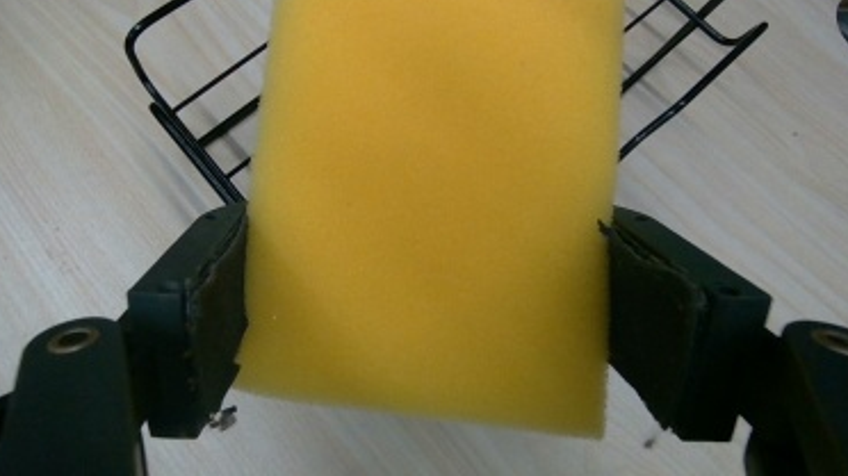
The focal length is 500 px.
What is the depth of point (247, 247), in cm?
9.3
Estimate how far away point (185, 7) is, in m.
0.24
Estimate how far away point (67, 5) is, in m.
0.25
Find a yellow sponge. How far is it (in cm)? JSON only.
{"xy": [438, 149], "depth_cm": 9.0}
